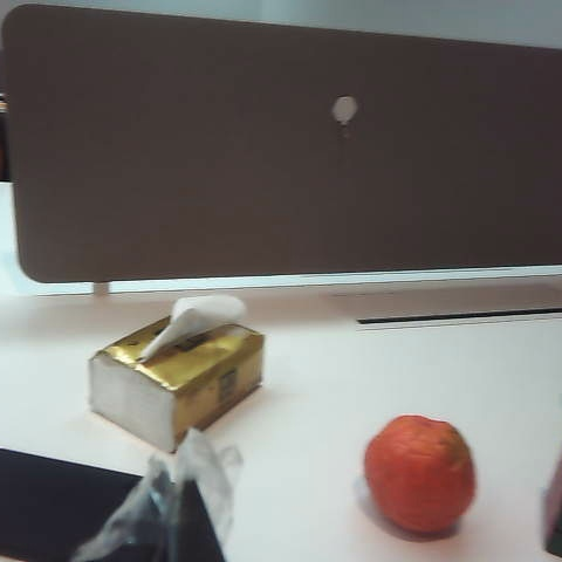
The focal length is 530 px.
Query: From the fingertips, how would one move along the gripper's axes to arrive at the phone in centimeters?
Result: 12.4 centimetres left, 22.7 centimetres down and 17.5 centimetres forward
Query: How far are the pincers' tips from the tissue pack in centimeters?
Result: 33.2 centimetres
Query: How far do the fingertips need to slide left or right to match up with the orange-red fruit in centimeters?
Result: 13.2 centimetres right
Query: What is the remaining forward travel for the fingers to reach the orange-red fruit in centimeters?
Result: 17.6 centimetres
